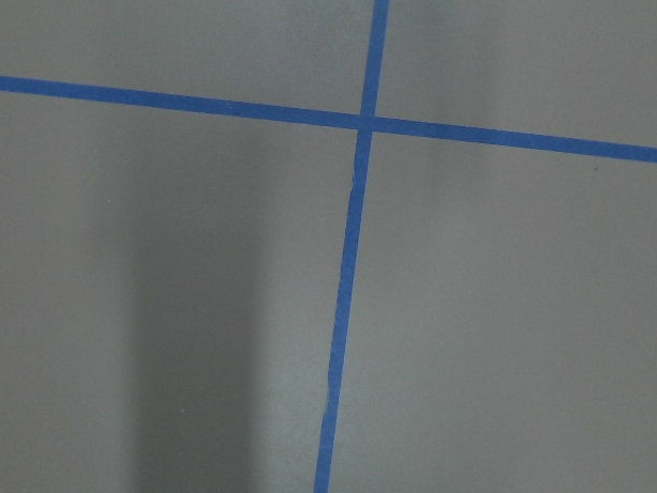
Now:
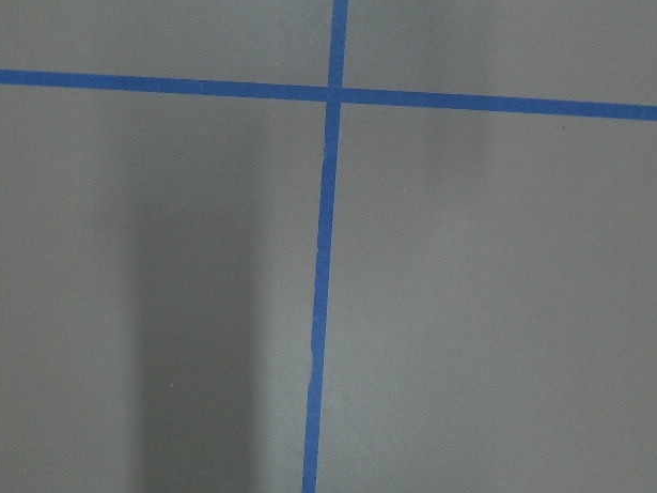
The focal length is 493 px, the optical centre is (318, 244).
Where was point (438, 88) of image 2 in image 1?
[472, 122]
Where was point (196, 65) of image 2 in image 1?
[224, 85]
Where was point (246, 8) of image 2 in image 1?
[279, 29]
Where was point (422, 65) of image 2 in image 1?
[457, 98]
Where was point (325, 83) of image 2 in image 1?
[357, 111]
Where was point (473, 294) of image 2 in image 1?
[497, 334]
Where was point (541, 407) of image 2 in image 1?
[559, 452]
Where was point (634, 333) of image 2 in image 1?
[656, 380]
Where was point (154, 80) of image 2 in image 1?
[180, 98]
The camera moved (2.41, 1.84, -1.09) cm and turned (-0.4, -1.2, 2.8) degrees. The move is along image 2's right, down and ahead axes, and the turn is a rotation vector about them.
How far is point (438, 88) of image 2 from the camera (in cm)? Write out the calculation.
In image 1: (472, 122)
Lens distortion: small
Without the rotation = (472, 122) rotated by (0.4, 1.2, -2.8) degrees = (477, 110)
Parallax in x = 477 - 438 = 39 px
Pixels from centre = 477 - 318 = 159 px
Depth = (focal length × move right - pixels from centre × move ahead) / parallax = (493 × 2.41 - 159 × (-1.09)) / 39 = (1188.13 - (-173.31)) / 39 = 1361.44 / 39 = 34.9 cm
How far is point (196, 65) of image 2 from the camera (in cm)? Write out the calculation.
In image 1: (224, 85)
Lens distortion: small
Without the rotation = (224, 85) rotated by (0.4, 1.2, -2.8) degrees = (227, 86)
Parallax in x = 227 - 196 = 31 px
Pixels from centre = 227 - 318 = -91 px
Depth = (focal length × move right - pixels from centre × move ahead) / parallax = (493 × 2.41 - (-91) × (-1.09)) / 31 = (1188.13 - 99.19) / 31 = 1088.94 / 31 = 35.1 cm
